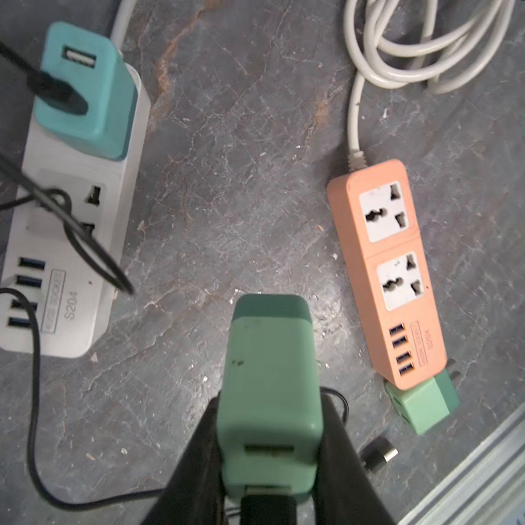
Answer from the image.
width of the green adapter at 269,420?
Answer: about 0.029 m
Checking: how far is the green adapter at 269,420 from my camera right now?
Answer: about 0.078 m
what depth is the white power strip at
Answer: about 0.158 m
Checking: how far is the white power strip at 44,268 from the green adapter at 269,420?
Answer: about 0.149 m
